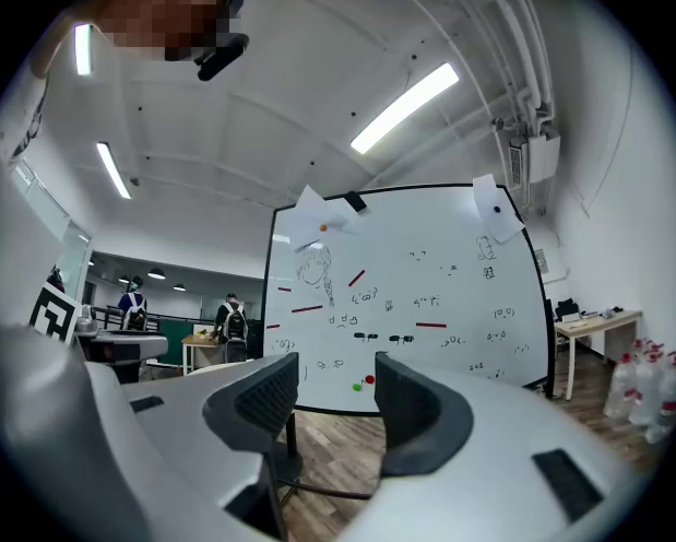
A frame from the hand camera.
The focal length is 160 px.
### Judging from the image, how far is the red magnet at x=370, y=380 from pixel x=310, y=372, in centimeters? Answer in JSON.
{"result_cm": 21.2}

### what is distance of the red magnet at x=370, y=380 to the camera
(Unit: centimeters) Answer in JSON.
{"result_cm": 48.0}

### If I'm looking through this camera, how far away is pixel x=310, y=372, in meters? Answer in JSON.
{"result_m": 0.532}

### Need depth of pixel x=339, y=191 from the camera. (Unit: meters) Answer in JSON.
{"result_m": 3.053}

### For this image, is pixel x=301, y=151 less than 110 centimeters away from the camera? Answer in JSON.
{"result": false}

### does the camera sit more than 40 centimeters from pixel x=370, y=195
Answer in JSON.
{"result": true}

